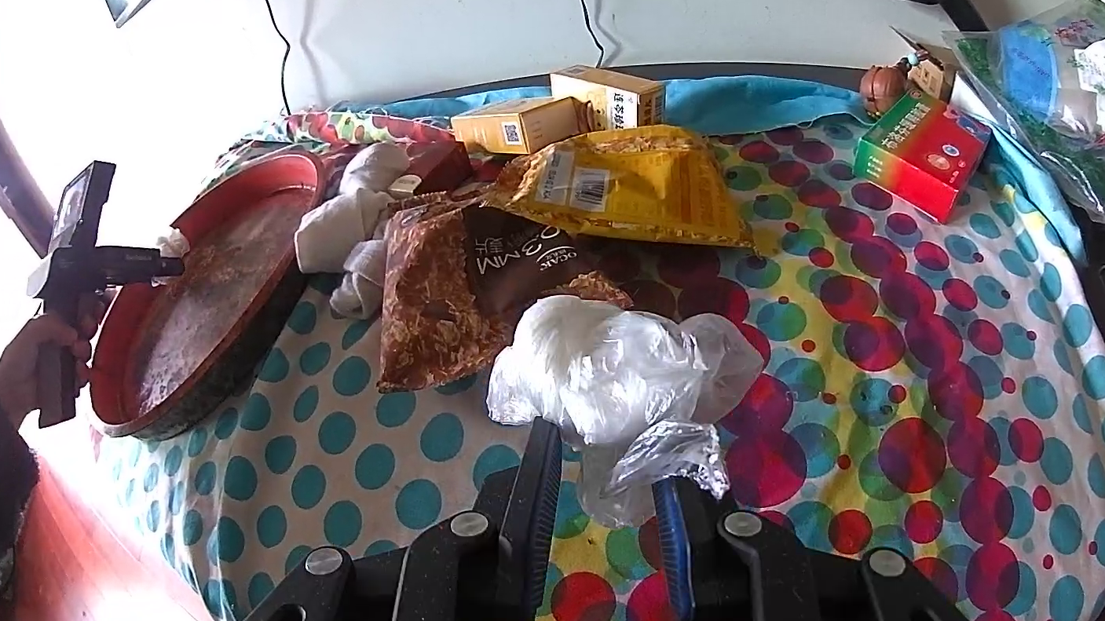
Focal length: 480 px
Ignoring the half of the frame that the red-green box at column 923, row 150 is missing from, which half remains to look at, left or right?
right
To tow the polka-dot cloth at column 931, row 408 toward the nearer side edge of the picture, do you pull it left?
no
From which side should air be blown at the polka-dot cloth at column 931, row 408 to move it away from the photo's middle, left or right?
left
